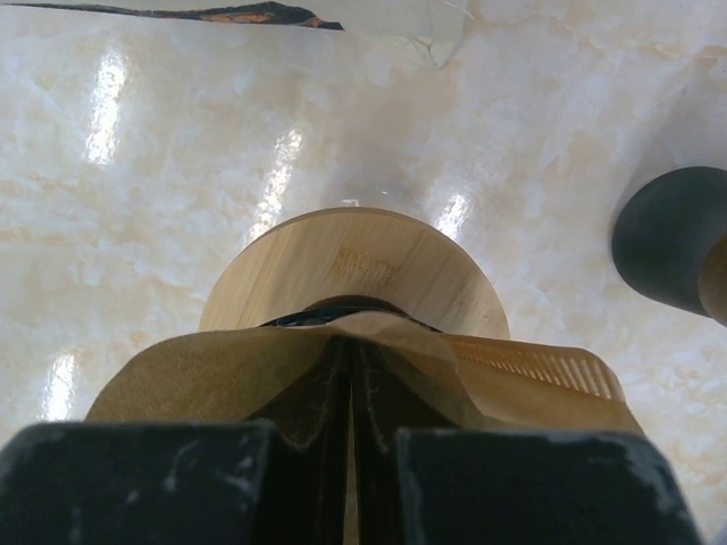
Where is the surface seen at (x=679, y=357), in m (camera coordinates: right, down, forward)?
(0.237, 0.061, 0.329)

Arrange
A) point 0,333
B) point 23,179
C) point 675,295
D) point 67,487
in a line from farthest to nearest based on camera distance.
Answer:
1. point 0,333
2. point 23,179
3. point 675,295
4. point 67,487

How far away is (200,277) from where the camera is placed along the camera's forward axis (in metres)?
0.31

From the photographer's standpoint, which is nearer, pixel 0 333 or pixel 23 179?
pixel 23 179

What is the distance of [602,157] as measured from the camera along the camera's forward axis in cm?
28.1

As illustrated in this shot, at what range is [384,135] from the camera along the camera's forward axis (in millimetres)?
278

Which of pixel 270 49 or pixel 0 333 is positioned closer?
pixel 270 49

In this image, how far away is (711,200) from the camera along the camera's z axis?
0.24 meters

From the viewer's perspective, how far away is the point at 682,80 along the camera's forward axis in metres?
0.27

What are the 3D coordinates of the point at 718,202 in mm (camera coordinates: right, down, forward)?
(191, -40, 236)

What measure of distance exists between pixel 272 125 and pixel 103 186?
12.1 centimetres

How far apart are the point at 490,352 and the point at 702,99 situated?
0.26m

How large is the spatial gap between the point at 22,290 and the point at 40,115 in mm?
126

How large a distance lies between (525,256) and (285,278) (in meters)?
0.20

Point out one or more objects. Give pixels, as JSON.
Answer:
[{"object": "light-brown paper coffee filter", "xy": [205, 375]}]

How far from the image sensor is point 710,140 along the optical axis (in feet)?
0.91

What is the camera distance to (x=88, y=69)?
0.27 metres

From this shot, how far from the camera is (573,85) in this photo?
0.27 m
